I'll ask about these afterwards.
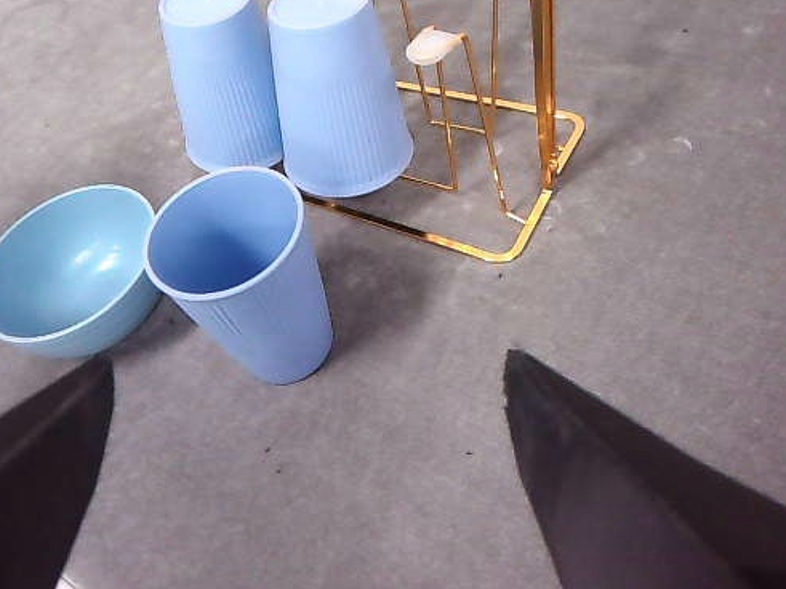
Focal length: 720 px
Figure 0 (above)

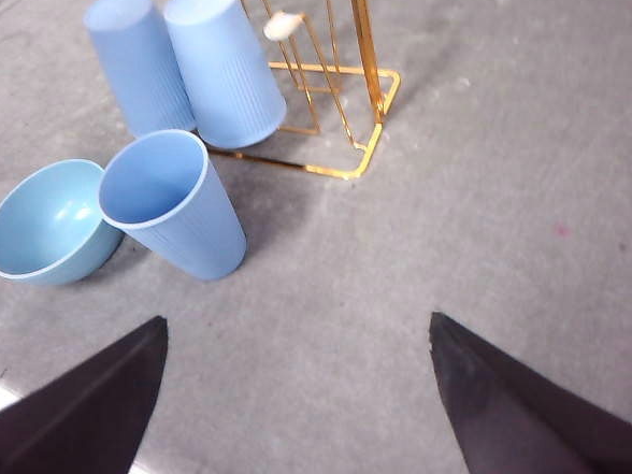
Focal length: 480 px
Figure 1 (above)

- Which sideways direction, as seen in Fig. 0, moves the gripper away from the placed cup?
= right
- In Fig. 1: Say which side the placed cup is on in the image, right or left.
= left
